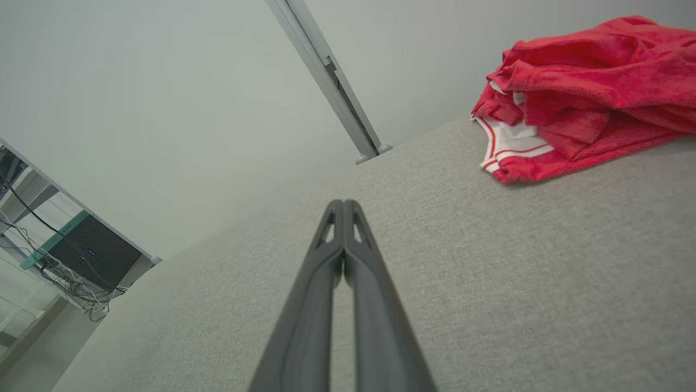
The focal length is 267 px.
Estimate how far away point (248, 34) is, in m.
0.598
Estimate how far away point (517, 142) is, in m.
0.262
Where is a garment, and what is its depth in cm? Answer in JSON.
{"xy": [582, 92], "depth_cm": 18.7}
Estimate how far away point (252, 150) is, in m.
0.771
